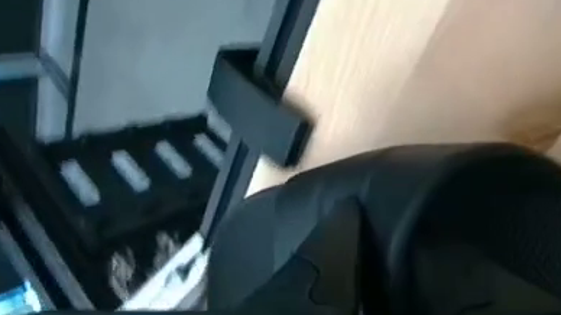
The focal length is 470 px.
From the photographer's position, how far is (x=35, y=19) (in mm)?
2247

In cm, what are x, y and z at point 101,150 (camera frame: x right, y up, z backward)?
(-16.4, 0.7, -44.7)

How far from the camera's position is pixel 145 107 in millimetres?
1847

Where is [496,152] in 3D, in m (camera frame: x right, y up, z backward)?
(0.043, 0.001, -0.089)

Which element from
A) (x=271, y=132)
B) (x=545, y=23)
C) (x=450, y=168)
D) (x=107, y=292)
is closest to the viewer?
(x=450, y=168)

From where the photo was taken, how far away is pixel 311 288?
6.3 centimetres

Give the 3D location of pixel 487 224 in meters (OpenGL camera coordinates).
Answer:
(0.042, -0.013, -0.090)

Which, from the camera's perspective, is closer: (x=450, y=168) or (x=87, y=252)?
(x=450, y=168)

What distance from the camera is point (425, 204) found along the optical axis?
0.272ft

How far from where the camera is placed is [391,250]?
0.081 meters

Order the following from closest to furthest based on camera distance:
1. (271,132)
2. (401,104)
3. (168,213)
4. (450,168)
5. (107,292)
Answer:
1. (450,168)
2. (401,104)
3. (271,132)
4. (107,292)
5. (168,213)

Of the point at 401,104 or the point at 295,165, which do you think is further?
the point at 295,165

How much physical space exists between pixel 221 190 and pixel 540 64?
156mm

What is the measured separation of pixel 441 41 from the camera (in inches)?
5.48

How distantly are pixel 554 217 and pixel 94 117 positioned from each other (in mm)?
2284

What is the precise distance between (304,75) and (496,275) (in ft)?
0.424

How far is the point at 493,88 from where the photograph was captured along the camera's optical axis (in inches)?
5.17

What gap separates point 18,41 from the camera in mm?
2258

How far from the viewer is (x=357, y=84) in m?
0.165

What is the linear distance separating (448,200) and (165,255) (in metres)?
0.346

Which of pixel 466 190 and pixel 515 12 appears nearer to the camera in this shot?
pixel 466 190

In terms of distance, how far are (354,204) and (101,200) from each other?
349mm

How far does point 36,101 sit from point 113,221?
8.011ft
